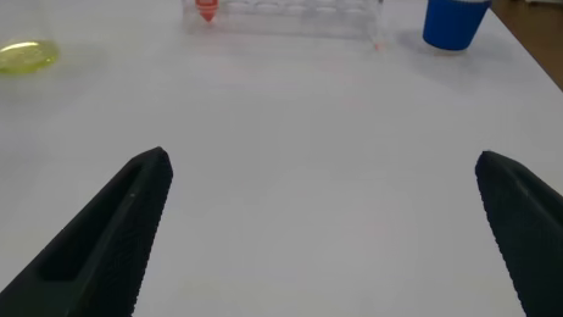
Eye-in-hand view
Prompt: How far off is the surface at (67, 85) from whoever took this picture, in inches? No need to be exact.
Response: 16 inches

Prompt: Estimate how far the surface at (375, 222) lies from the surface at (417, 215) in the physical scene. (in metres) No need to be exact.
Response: 0.03 metres

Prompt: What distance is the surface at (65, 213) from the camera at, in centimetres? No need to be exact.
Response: 29 centimetres

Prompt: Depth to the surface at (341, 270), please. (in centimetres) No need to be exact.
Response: 26 centimetres

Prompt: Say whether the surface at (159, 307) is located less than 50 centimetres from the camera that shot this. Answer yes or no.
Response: Yes

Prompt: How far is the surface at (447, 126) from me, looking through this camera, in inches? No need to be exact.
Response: 15 inches

